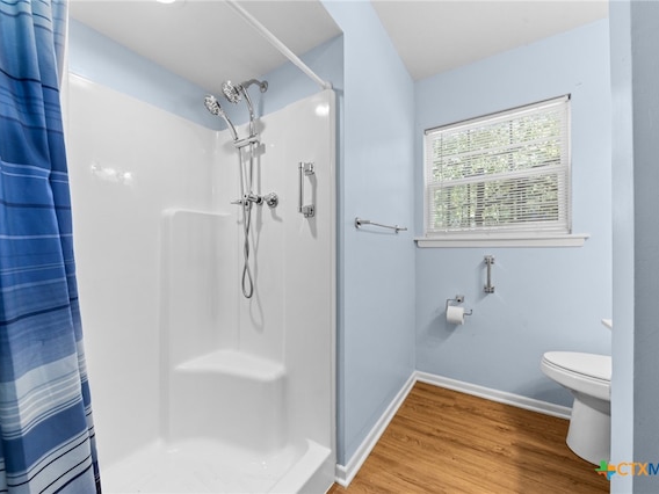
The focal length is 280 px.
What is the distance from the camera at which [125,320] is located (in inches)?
52.5

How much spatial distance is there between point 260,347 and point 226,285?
1.42ft

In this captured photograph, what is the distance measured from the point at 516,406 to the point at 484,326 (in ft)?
1.71

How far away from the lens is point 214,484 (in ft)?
3.99

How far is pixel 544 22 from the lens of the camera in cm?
174

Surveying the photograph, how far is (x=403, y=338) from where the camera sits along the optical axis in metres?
2.03

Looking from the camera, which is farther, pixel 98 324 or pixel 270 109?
pixel 270 109

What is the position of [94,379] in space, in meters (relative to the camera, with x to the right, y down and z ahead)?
(-1.02, 0.58, 1.20)

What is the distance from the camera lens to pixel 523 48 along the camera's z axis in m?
1.92

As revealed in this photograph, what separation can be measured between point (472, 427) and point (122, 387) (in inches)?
73.6

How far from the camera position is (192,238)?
1.62 m

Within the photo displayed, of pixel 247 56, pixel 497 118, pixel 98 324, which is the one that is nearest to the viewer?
pixel 98 324

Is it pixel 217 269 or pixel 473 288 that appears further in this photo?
pixel 473 288

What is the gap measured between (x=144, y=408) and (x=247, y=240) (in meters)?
0.98

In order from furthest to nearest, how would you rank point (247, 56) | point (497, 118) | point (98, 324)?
1. point (497, 118)
2. point (247, 56)
3. point (98, 324)

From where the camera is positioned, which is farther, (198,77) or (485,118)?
(485,118)

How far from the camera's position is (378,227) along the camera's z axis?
1633 millimetres

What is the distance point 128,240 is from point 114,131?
526 mm

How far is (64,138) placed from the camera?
544 mm

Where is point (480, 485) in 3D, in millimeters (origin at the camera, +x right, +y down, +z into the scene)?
(655, 1037, 1241)

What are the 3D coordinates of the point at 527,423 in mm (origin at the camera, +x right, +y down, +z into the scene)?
(1160, 1042, 1686)

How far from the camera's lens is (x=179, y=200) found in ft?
5.26

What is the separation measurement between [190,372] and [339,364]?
813 mm
